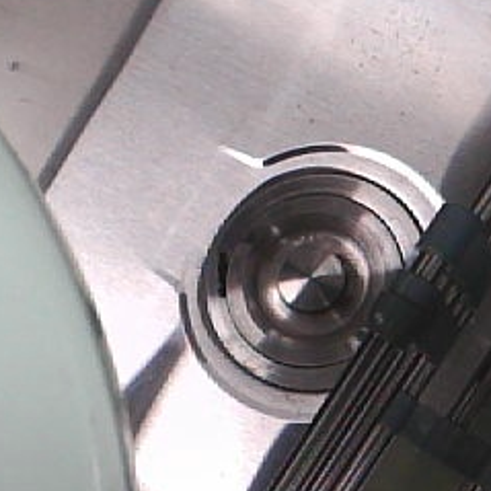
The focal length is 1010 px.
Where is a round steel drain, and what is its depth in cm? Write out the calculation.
Position in the image: (296, 266)
Endpoints: (229, 388), (367, 150)
Apparent size = √((367 - 229)² + (388 - 150)²) = 275 px
Actual size ≈ 13.6 cm
Depth = focal length · actual size / apparent size = 1010 · 13.6 / 275 = 49.9 cm
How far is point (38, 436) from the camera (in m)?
0.139
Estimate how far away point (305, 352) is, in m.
0.498
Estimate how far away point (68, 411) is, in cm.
13.5
